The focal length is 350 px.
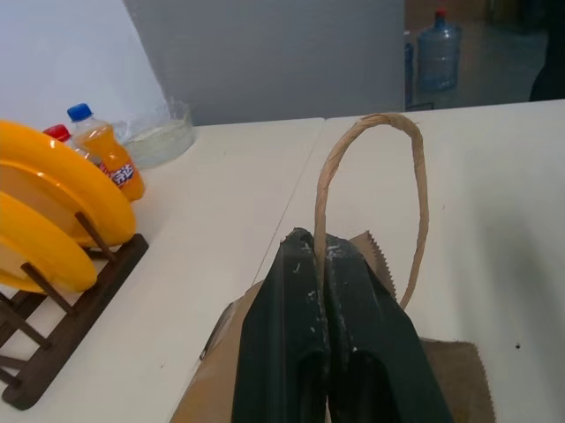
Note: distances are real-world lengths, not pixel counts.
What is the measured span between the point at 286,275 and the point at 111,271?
0.39 m

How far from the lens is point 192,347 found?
33.2cm

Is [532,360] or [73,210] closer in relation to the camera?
[532,360]

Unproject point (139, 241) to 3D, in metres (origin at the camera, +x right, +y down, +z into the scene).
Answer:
(-0.181, 0.034, 0.440)

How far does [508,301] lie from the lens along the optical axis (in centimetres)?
28.9

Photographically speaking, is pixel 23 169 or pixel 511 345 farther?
pixel 23 169

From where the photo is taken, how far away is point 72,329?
1.145 feet

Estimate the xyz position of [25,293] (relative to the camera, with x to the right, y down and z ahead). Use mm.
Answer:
(-308, 96, 414)

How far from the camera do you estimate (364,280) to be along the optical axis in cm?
6.9

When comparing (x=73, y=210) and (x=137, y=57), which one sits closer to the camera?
(x=73, y=210)

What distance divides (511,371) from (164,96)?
0.84 meters

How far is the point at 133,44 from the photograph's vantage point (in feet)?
2.46

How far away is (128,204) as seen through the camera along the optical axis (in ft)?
1.29

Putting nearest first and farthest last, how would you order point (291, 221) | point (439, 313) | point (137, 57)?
point (439, 313) → point (291, 221) → point (137, 57)

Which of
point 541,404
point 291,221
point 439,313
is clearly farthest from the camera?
point 291,221

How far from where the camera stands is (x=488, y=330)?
27.5 centimetres

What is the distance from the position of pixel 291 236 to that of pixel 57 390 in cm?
36.5

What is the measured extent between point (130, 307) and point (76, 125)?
269mm

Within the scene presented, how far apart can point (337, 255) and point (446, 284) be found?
0.28 metres

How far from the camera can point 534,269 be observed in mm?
307

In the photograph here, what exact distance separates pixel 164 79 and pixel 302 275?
872 mm

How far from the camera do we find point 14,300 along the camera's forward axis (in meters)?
0.41

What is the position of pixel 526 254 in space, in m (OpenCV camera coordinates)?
(0.225, 0.037, 0.321)
